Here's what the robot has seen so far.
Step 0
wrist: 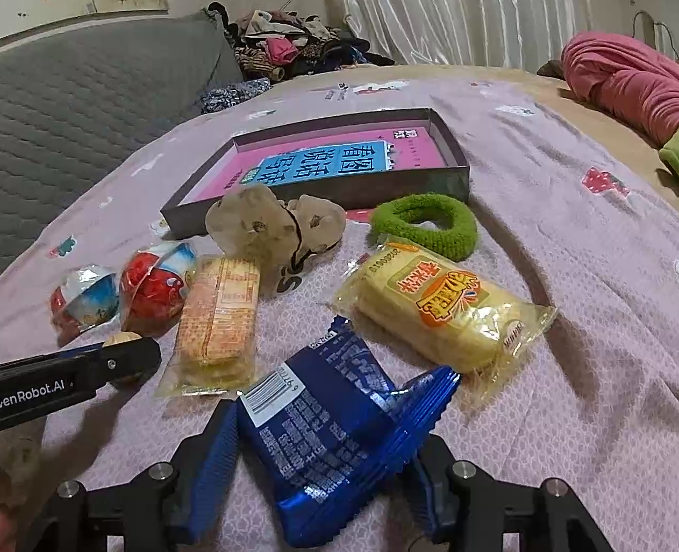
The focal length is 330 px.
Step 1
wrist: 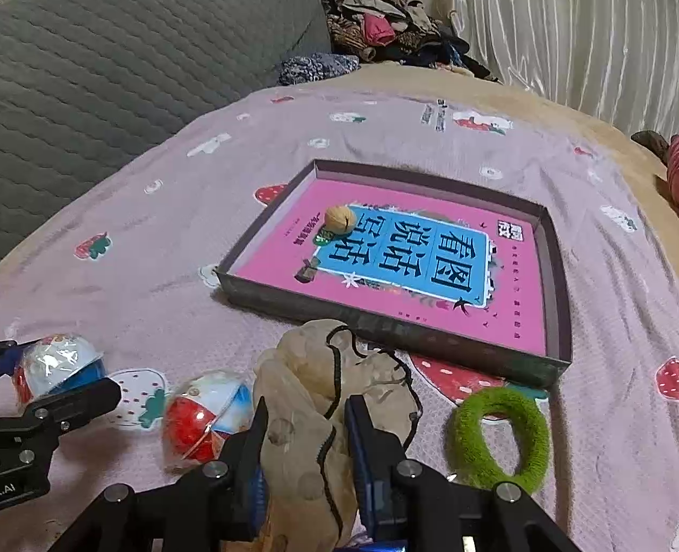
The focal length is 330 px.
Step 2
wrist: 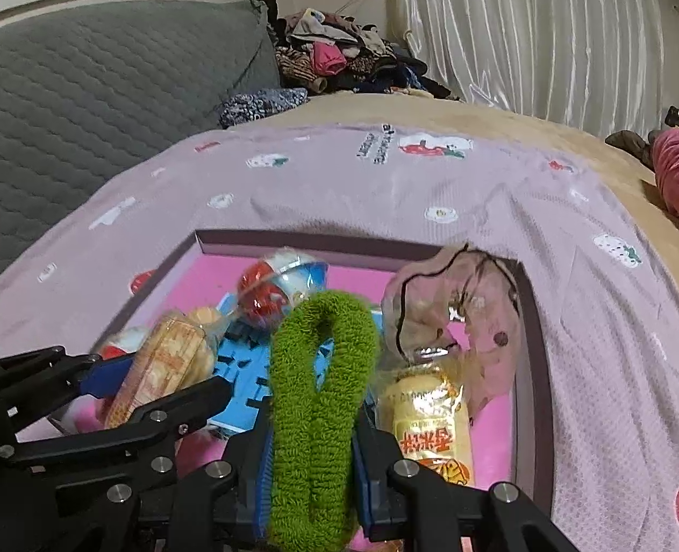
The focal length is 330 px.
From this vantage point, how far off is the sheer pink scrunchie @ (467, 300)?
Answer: About 17.4cm
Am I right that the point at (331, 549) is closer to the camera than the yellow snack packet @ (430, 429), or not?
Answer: Yes
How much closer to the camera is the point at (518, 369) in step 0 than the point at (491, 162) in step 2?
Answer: 36.6cm
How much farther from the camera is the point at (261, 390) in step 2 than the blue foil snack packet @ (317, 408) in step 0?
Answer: 9.9cm
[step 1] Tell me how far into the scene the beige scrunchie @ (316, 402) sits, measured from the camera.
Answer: About 10.6cm
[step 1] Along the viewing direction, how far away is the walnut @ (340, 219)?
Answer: About 33.0cm
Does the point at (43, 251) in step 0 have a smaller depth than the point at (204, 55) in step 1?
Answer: Yes
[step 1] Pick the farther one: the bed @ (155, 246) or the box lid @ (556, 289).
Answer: The bed
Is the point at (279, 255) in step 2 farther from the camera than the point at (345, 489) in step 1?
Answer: Yes
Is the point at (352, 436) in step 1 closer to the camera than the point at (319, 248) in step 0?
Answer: Yes
